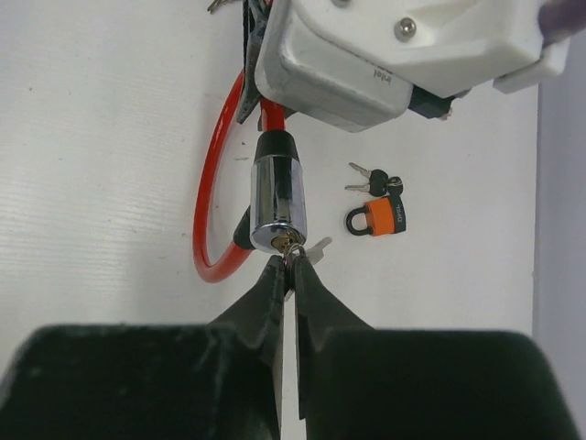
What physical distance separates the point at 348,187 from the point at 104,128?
0.259 meters

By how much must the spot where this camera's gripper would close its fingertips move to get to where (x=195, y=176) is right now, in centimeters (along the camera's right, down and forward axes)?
(-9.7, -6.3, 20.5)

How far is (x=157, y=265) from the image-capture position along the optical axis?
1.101 ft

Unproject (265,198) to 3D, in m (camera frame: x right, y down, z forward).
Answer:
(-0.012, -0.010, 0.153)

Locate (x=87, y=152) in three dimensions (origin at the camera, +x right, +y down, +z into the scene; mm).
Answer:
(-187, -63, 319)

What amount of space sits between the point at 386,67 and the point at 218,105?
30.5cm

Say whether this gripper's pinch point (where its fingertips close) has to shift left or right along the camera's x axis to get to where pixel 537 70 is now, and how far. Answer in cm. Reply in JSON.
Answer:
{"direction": "right", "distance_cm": 5.8}

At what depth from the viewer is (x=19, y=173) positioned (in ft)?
0.981

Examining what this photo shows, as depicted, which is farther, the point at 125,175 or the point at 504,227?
the point at 504,227

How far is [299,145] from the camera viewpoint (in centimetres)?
40.1

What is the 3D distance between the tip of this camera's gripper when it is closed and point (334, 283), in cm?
26.6

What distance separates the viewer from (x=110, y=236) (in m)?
0.322

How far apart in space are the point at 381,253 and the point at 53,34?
398 mm

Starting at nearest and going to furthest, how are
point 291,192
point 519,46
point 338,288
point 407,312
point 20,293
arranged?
point 519,46
point 291,192
point 20,293
point 338,288
point 407,312

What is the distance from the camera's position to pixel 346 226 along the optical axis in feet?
1.346

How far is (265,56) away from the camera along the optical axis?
0.325 ft

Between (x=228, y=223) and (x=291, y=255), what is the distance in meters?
0.229

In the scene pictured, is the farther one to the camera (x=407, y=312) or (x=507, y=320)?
(x=507, y=320)

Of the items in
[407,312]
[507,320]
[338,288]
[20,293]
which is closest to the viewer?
[20,293]

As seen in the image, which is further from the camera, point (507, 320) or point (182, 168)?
point (507, 320)

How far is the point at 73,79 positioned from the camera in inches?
12.55

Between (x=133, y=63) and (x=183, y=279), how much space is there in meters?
0.212

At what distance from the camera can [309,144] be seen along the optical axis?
40.5 cm

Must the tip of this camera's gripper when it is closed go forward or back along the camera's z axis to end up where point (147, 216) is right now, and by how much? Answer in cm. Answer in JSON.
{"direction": "forward", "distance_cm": 18.6}

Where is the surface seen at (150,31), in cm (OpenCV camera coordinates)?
(-14.1, -18.8, 34.7)

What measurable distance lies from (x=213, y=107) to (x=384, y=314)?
1.000 feet

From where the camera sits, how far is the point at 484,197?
50.7 cm
